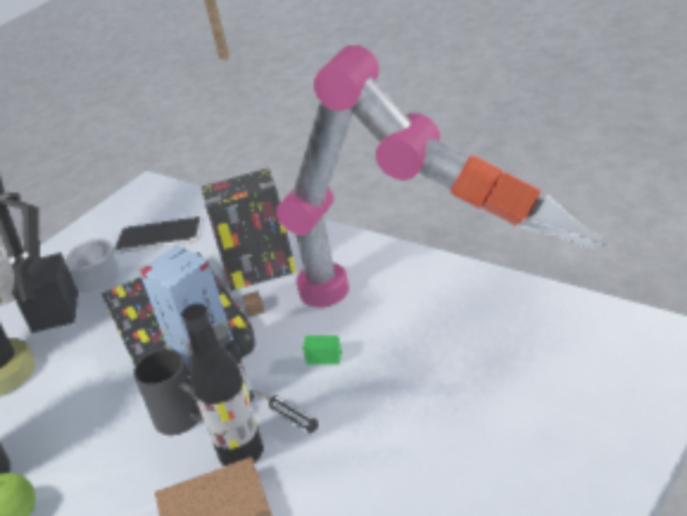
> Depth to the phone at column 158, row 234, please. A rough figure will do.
Roughly 1483 mm.
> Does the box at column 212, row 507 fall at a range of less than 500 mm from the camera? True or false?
False.
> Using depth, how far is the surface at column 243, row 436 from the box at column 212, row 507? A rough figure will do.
roughly 92 mm
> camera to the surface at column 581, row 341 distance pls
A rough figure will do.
Its depth is about 1128 mm.
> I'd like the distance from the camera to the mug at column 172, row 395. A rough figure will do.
It's 1052 mm away.
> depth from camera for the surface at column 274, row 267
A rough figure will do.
About 1320 mm.
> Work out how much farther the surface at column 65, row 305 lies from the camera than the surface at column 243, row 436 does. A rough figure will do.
My estimate is 294 mm.
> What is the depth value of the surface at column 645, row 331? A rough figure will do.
Its depth is about 1126 mm.
